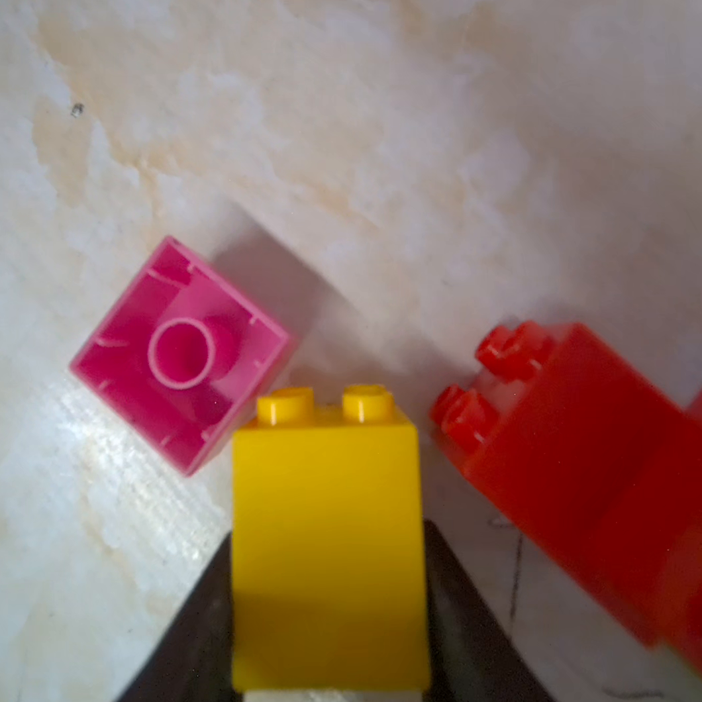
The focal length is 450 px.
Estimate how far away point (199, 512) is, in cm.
10.7
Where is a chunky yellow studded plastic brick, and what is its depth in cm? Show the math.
Location: (327, 485)
Edges: (232, 538), (422, 537)
Size in the image = √((422 − 232)² + (538 − 537)²) = 190 px
Physical size ≈ 3.2 cm
Depth = focal length × physical size / size in the image = 450 × 3.2 / 190 = 7.6 cm
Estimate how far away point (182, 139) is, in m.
0.117
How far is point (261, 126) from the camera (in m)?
0.116
